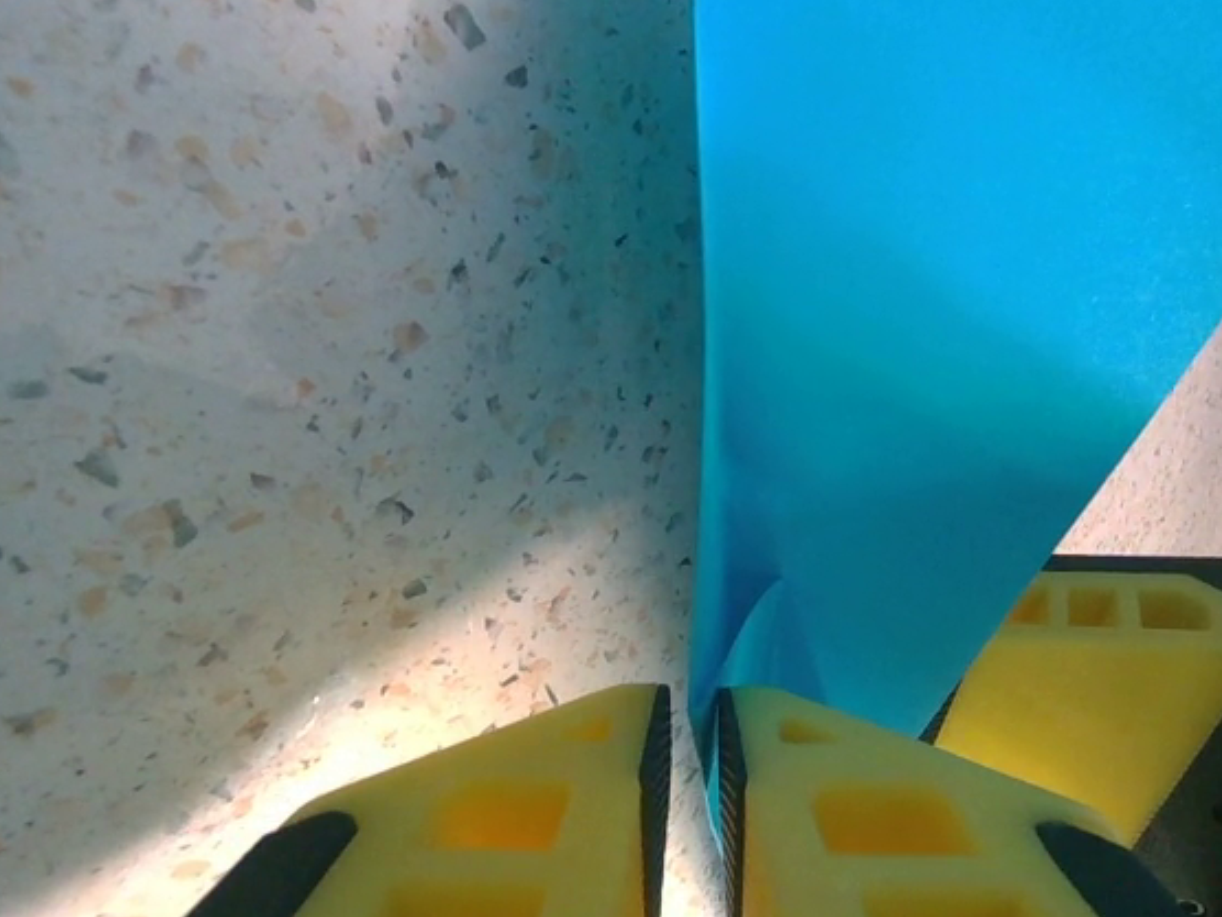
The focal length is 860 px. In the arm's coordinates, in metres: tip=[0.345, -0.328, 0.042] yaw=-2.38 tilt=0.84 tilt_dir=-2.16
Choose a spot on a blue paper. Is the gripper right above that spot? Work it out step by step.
Blue paper: pixel (1018, 126)
Where the gripper would land: (527, 622)
Offset right in the picture ≈ 0.034 m
Offset up in the picture ≈ 0.062 m
Picture right, in the arm's axes = (cos(yaw), sin(yaw)) = (cos(-2.38), sin(-2.38)) = (-0.724, -0.690)
Picture up, in the arm's axes = (-sin(yaw), cos(yaw)) = (0.690, -0.724)
Move = offset right × picture right + offset up × picture up = 0.034 × (-0.724, -0.690) + 0.062 × (0.690, -0.724) = (0.018, -0.068) m
Target = tip + move = (0.345, -0.328) + (0.018, -0.068) = (0.363, -0.396) m
Distance to move = √(0.018² + (-0.068)²) = 0.070 m
Lined up (within 0.02 m)? 0.070 ≥ 0.02, so no
